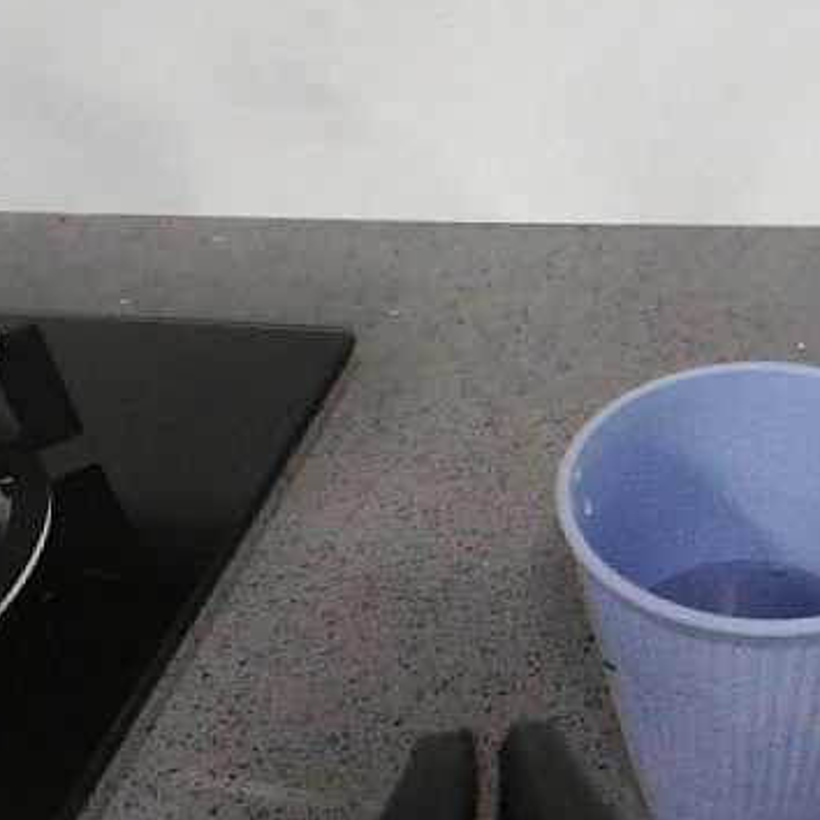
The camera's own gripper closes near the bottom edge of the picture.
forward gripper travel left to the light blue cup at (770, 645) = 8.1 cm.
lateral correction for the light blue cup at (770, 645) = Right.
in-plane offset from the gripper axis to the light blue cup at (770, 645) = 4.9 cm to the right, 2.3 cm down.
